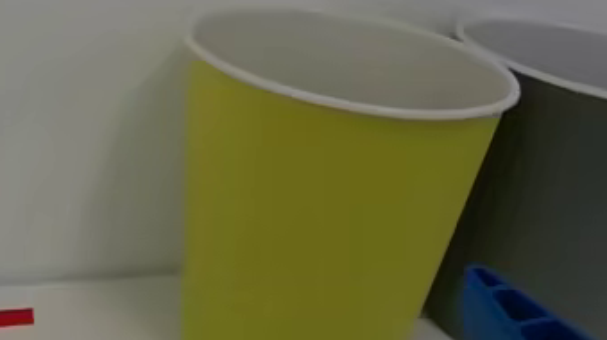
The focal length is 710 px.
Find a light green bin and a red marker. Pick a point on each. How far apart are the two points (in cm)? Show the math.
Light green bin: pixel (323, 231), depth ≈ 38.6 cm
Red marker: pixel (0, 319), depth ≈ 50.3 cm
Gap across the image ≈ 22.8 cm
Depth gap = 50.3 - 38.6 = 11.7 cm
Total distance = √(gap across the image² + depth gap²) = √(22.8² + 11.7²) = 25.6 cm
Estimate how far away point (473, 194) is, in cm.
50.7
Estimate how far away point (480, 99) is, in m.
0.454
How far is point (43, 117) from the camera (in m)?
0.506
